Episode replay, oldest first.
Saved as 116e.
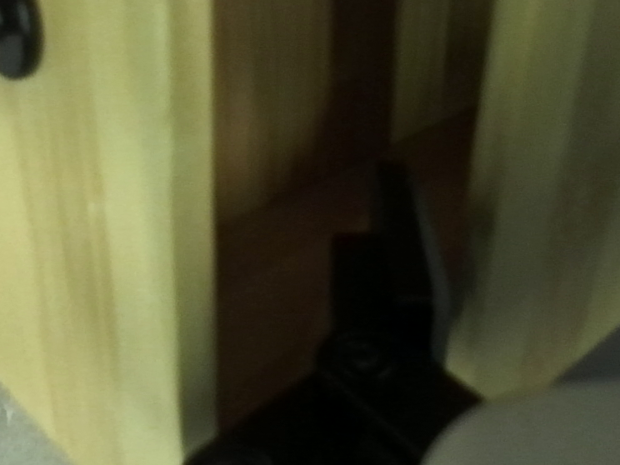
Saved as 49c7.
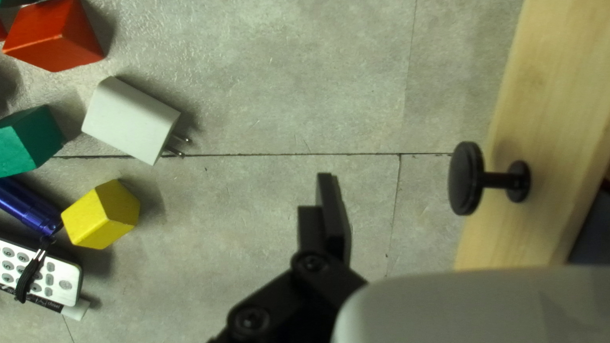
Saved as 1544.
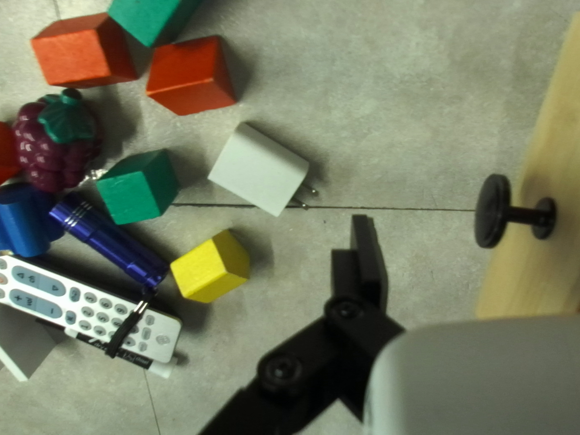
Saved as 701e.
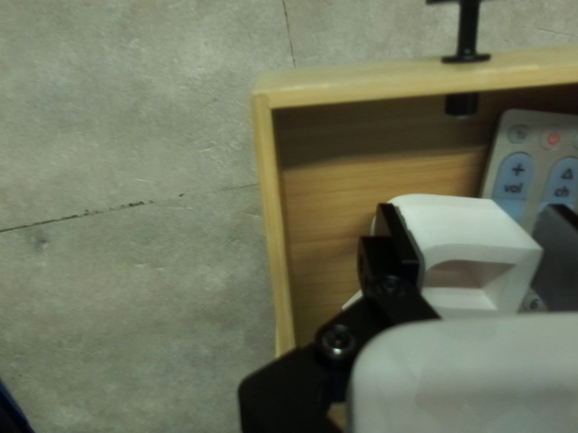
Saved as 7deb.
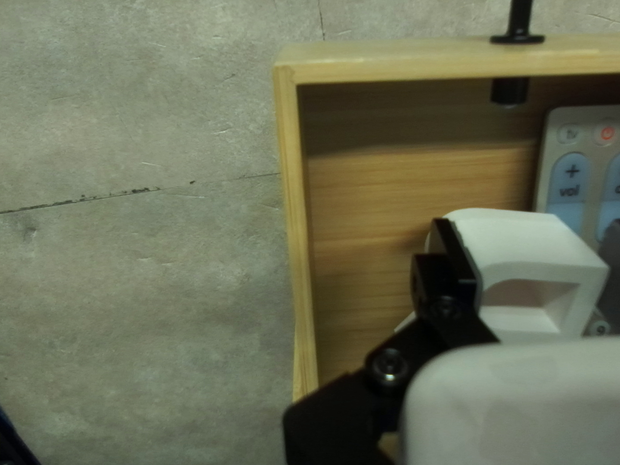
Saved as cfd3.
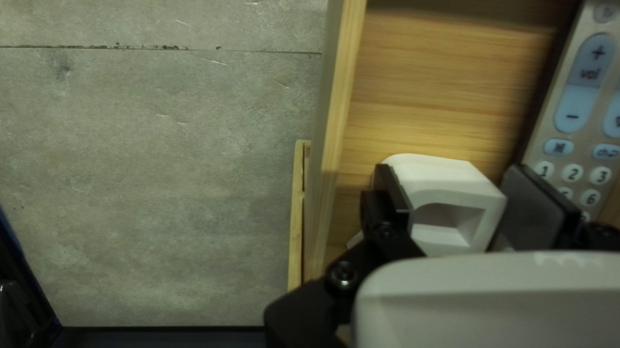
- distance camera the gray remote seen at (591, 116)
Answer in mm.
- 154 millimeters.
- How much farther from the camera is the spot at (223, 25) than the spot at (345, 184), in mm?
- 40 millimeters.
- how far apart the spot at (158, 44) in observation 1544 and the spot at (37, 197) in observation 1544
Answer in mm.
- 140 millimeters.
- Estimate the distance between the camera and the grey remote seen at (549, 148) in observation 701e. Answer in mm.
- 184 millimeters.
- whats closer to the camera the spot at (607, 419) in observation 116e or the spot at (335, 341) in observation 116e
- The spot at (607, 419) in observation 116e.
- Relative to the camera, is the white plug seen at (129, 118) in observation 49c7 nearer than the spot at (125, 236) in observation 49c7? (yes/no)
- Yes.
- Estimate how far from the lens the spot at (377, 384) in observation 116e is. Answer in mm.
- 103 millimeters.
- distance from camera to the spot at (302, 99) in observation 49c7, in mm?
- 281 millimeters.
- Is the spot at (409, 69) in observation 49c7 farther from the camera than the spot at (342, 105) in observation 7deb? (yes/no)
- Yes.
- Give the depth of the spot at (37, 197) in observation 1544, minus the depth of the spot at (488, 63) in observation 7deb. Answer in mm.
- 181 millimeters.
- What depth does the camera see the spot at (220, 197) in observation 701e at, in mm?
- 305 millimeters.
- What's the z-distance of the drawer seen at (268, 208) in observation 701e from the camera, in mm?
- 147 millimeters.
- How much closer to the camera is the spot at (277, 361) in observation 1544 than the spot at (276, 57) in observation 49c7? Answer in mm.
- 171 millimeters.
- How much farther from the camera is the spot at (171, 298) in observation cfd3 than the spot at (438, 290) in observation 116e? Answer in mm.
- 257 millimeters.
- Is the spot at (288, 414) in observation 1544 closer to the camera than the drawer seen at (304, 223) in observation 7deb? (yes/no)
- Yes.
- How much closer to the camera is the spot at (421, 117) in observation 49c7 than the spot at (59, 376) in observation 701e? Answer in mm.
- 95 millimeters.
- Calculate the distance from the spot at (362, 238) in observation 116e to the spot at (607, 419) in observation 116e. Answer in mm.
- 63 millimeters.
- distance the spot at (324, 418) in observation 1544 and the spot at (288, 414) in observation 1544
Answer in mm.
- 353 millimeters.
